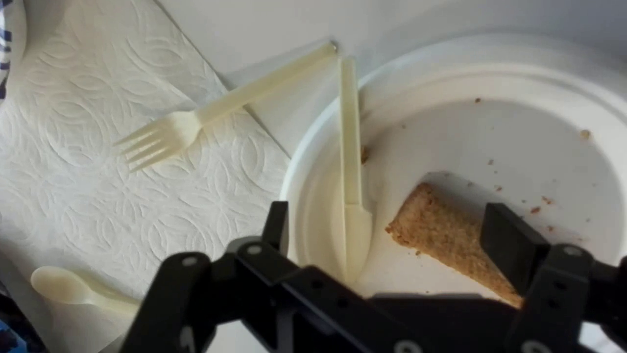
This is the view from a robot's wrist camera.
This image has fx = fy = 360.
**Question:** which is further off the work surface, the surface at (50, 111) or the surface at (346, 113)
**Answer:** The surface at (346, 113)

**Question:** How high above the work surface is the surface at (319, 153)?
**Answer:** 0.015m

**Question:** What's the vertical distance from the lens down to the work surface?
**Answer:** 0.205m

